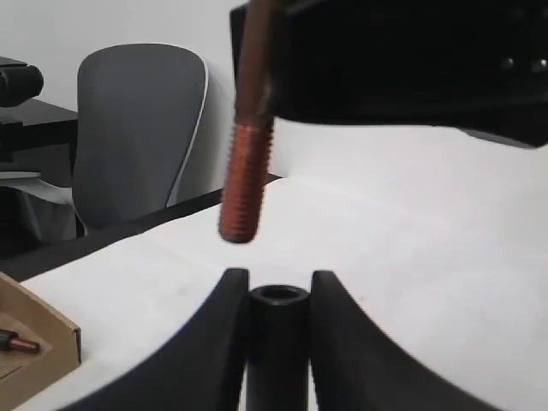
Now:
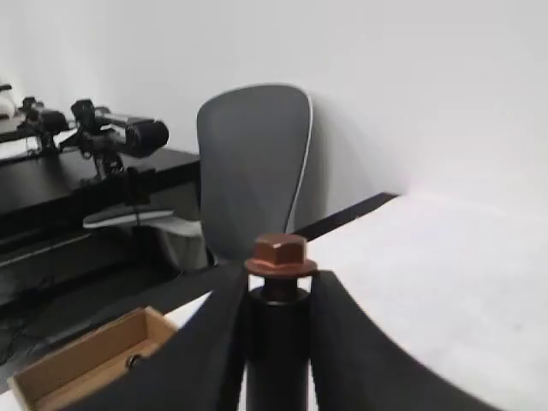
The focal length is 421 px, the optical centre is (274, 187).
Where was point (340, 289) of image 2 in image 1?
on the gripper
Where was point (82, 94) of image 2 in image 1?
out of view
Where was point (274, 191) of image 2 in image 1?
[159, 161]
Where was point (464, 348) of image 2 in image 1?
hidden
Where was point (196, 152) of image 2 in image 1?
[74, 110]
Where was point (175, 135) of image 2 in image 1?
[50, 89]
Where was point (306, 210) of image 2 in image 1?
[189, 183]
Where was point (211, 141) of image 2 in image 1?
[91, 100]
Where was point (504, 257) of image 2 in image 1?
[364, 237]
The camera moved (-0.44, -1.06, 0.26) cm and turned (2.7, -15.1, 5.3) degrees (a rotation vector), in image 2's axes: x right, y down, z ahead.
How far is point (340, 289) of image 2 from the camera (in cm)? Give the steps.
In image 1: it moves with the camera, so can't triangulate
Depth by eye ~ 10.3 cm
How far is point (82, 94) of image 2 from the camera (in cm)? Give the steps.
In image 1: out of view, so can't triangulate
Depth by eye ~ 221.5 cm
